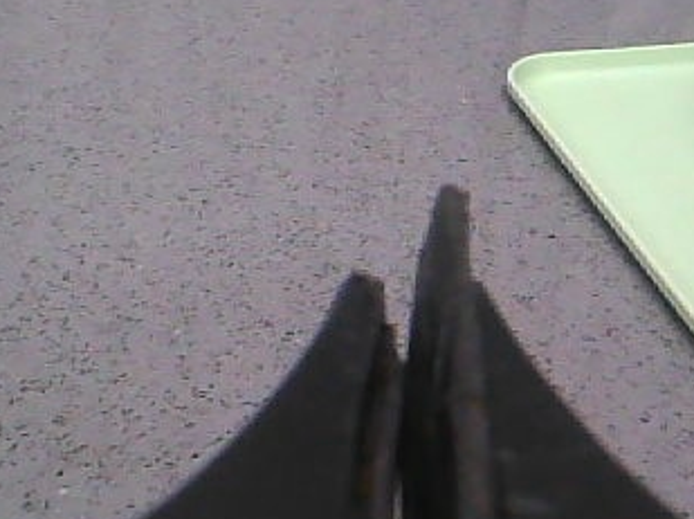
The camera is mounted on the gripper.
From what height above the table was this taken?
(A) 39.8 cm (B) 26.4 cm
B

